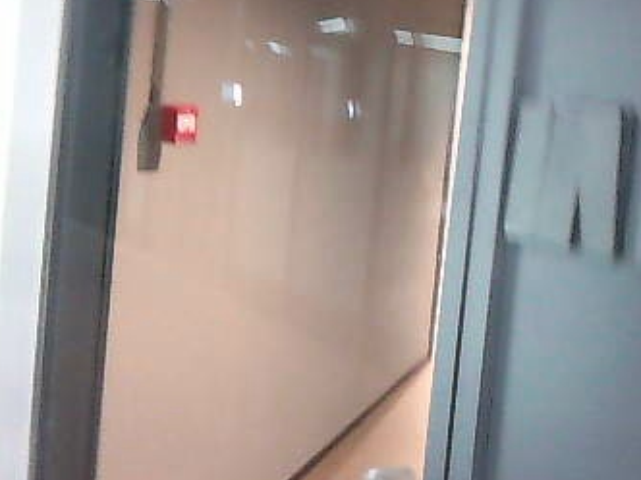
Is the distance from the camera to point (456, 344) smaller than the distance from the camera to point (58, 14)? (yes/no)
Yes.
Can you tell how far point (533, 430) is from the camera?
53.7 cm.
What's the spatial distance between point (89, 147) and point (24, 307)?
28.7 cm.
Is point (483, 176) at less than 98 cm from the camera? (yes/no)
Yes.
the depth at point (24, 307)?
157.0 cm.
